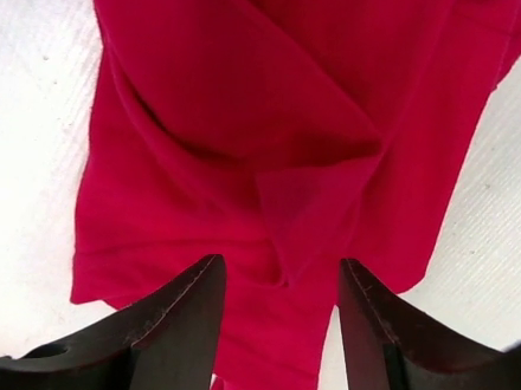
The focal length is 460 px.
The z-distance from the camera to the red cloth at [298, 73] is 7.2 in.
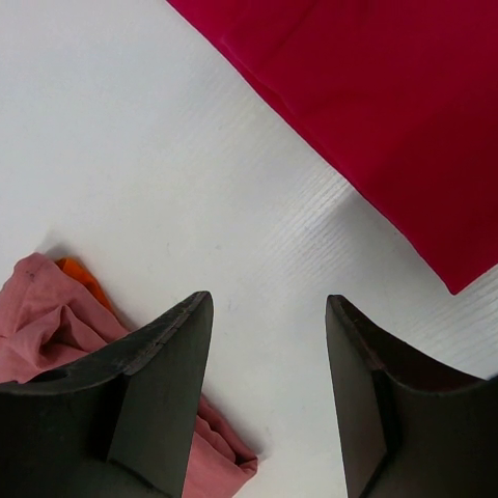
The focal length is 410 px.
The z-distance from the camera to the red cloth at [468, 113] is 7.2 in.
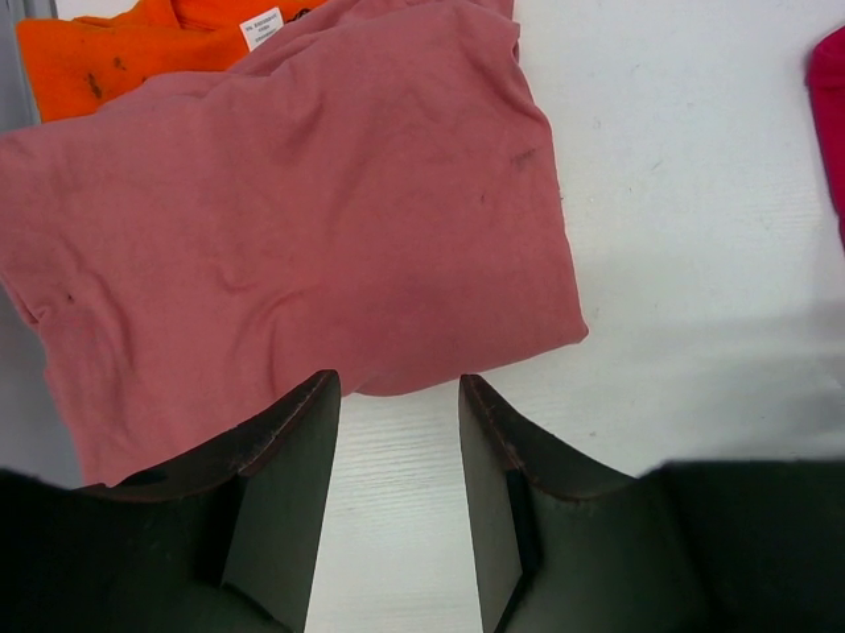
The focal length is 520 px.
The z-distance from the camera to the orange t-shirt at [83, 62] is 10.9 in.
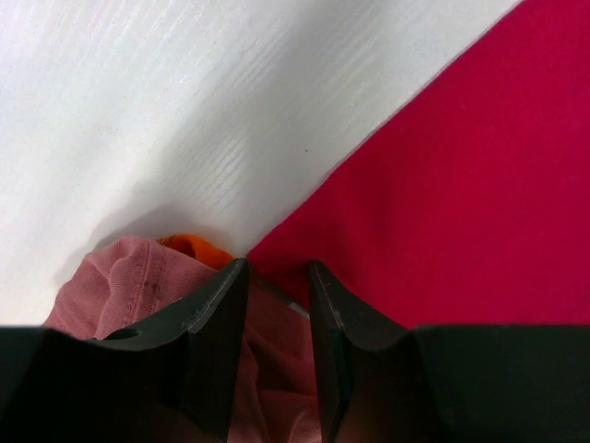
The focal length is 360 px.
The z-distance from the camera to the red cloth at [455, 217] is 5.4 in.
